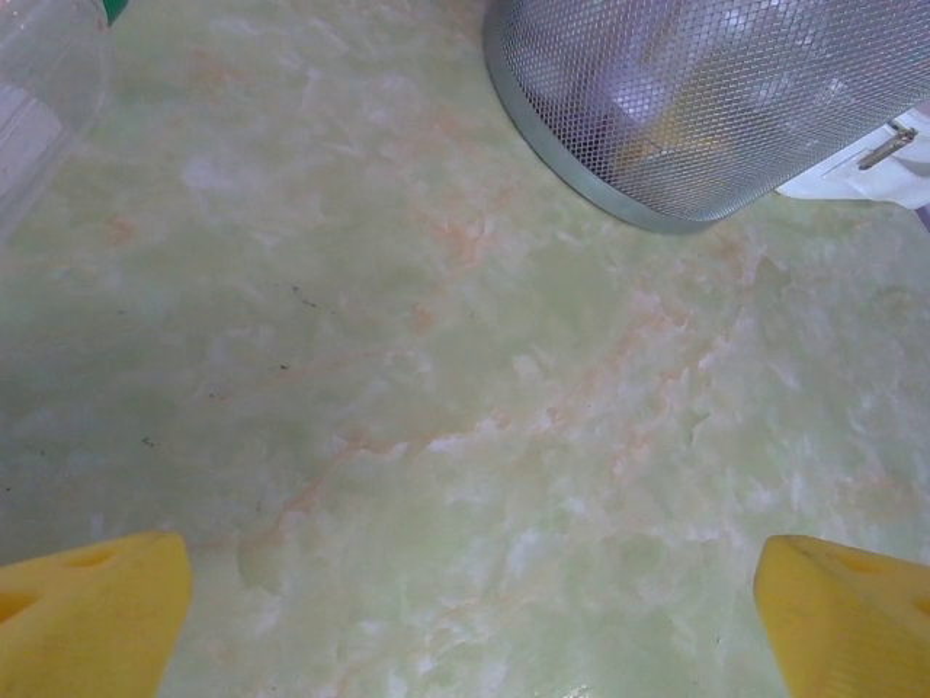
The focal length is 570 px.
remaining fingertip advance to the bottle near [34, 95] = 0.153 m
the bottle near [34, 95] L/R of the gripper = Left
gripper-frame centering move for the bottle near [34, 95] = Left: 0.161 m, up: 0.052 m
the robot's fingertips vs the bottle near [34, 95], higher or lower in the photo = Lower
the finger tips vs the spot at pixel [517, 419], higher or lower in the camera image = Lower
